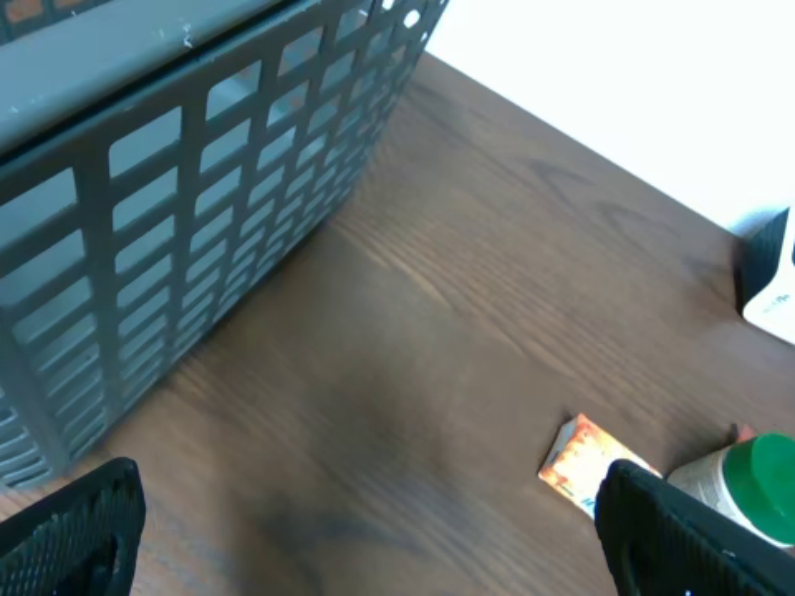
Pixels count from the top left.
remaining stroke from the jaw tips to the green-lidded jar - 6.9 in.
